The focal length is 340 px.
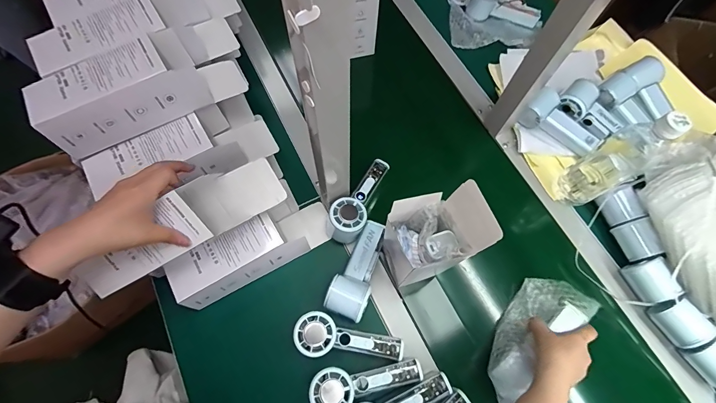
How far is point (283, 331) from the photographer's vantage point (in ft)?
1.83

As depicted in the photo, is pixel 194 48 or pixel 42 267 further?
pixel 194 48

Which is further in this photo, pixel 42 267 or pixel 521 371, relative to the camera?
pixel 521 371

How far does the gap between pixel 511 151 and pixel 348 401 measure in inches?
19.82

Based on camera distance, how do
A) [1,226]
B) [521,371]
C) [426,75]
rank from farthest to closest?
1. [426,75]
2. [521,371]
3. [1,226]

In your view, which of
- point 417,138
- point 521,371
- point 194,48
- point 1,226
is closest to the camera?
point 1,226

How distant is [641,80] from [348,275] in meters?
0.63

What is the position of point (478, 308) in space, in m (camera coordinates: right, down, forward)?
(0.197, 0.174, 0.560)

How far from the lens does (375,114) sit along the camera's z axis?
0.87m

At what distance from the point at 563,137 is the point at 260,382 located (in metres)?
0.66

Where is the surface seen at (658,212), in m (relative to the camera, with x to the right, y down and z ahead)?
(0.433, 0.015, 0.495)

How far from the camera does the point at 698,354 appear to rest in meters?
0.50

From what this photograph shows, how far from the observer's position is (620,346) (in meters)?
0.67

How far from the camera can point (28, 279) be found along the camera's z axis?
12.27 inches

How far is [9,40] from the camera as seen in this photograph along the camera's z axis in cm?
135.3

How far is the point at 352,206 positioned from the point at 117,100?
0.34m

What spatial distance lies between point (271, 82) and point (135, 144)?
0.47m

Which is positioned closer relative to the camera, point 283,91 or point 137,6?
point 137,6

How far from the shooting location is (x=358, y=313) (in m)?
0.48

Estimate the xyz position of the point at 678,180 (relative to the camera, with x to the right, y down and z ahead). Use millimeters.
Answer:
(472, -30, 506)

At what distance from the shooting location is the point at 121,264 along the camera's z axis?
15.98 inches

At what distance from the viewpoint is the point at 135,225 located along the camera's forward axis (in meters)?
0.36

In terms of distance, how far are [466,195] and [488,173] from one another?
486 millimetres
